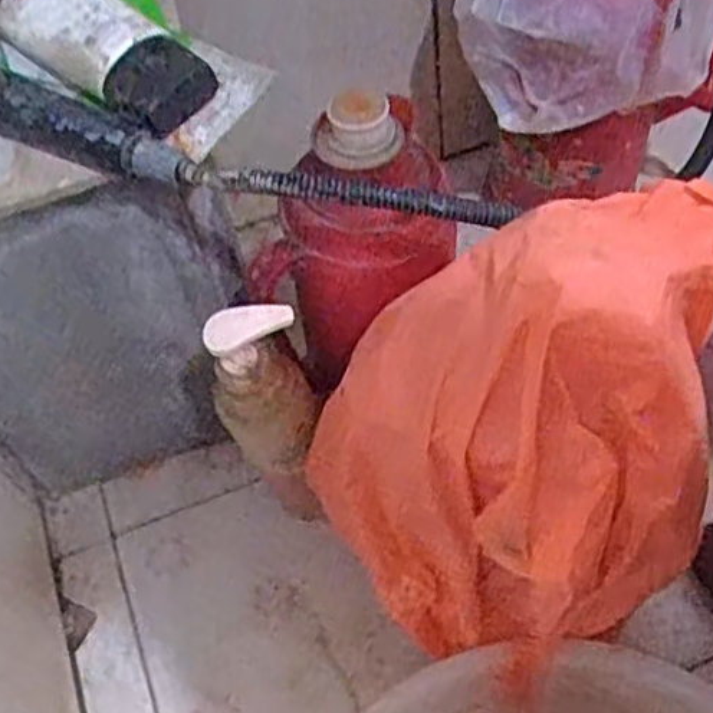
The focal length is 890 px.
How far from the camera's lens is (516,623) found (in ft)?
1.926

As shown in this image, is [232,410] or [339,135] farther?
[232,410]

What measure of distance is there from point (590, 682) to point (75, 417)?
441 millimetres

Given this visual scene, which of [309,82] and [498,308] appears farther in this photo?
[309,82]

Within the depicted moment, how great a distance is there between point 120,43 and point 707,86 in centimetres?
46.0

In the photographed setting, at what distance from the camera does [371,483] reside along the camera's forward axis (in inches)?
21.10

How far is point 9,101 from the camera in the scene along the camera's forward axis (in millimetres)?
531

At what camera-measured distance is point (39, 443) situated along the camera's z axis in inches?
29.40

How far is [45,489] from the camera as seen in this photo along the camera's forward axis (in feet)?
2.586

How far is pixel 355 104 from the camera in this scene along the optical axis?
533mm

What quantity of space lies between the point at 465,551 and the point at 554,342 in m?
0.174

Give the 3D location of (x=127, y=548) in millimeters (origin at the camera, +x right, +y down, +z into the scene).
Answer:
(-191, 161, 768)

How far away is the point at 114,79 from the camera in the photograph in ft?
1.728

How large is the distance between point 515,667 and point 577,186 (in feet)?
1.476

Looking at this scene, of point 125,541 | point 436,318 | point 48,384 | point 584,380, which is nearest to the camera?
point 584,380

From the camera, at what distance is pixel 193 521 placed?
0.772m

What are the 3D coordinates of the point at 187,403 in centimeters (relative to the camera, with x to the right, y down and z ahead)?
(-13.8, 3.8, 75.1)

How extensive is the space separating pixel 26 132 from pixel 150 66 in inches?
3.22

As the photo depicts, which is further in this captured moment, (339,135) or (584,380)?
(339,135)

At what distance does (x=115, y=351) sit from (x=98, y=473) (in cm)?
16.3

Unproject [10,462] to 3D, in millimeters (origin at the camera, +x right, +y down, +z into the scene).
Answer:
(-280, 86, 753)

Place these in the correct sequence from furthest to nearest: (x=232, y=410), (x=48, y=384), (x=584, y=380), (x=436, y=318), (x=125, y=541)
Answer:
(x=125, y=541) → (x=48, y=384) → (x=232, y=410) → (x=436, y=318) → (x=584, y=380)

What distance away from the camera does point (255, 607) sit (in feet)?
2.394
